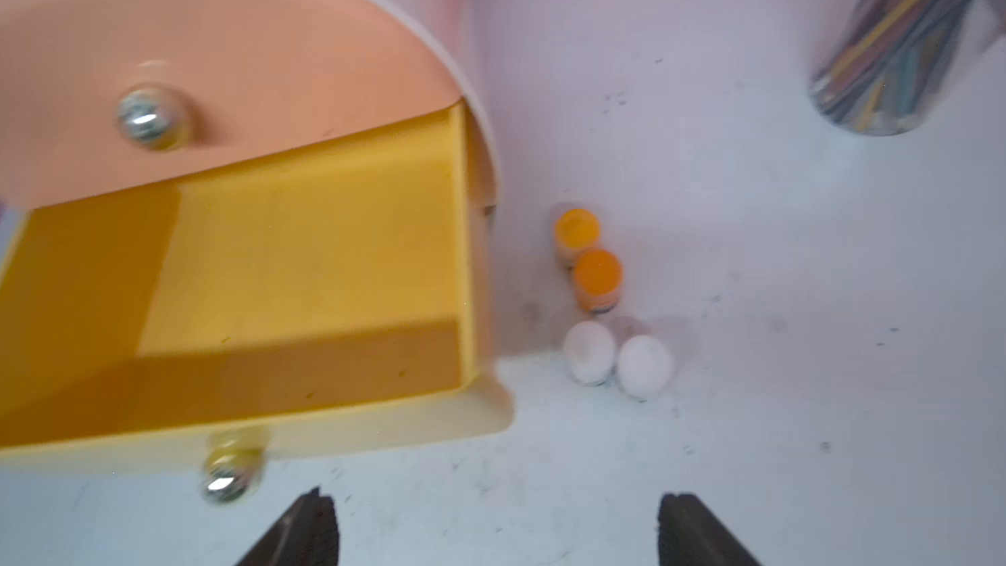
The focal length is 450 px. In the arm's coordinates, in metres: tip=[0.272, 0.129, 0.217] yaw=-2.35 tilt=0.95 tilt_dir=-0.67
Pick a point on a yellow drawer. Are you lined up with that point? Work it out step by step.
Yellow drawer: pixel (255, 303)
Spot straight below the gripper: (561, 518)
Gap right in the image ≈ -0.164 m
Gap up in the image ≈ 0.101 m
Image right, in the arm's axes = (cos(yaw), sin(yaw)) = (cos(-2.35), sin(-2.35)) = (-0.703, -0.711)
Image up, in the arm's axes = (-sin(yaw), cos(yaw)) = (0.711, -0.703)
Move = gap right * image right + gap up * image up = -0.164 * (-0.703, -0.711) + 0.101 * (0.711, -0.703) = (0.187, 0.046) m
Target = tip + move = (0.272, 0.129) + (0.187, 0.046) = (0.459, 0.175) m
Length of the move = sqrt(0.187^2 + 0.046^2) = 0.193 m
Lined up (within 0.02 m)? 0.193 >= 0.02, so no
